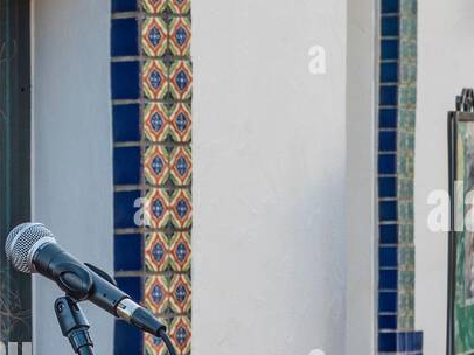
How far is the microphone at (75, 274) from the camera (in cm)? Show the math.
Edge pixels: (16, 226), (160, 337)
Actual span across the view ≈ 23.8 cm
Span in pixels = √((160 − 16)² + (337 − 226)²) = 182 px
Focal length ≈ 2020 px
Depth = focal length × actual span ÷ span in pixels = 2020 × 23.8 ÷ 182 = 264.2 cm
